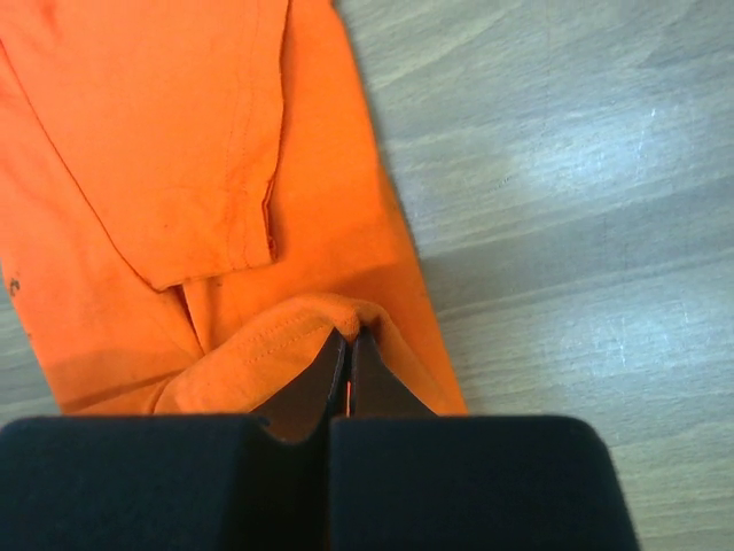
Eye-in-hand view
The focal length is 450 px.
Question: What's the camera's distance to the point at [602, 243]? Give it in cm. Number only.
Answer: 17.3

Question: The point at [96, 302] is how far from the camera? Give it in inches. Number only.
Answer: 8.9

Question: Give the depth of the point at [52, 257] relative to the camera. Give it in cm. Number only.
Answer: 22.7

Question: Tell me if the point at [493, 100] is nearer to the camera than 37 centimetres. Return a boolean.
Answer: true

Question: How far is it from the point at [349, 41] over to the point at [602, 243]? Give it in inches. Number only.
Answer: 5.1

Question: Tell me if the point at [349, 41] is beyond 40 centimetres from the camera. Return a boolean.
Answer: false

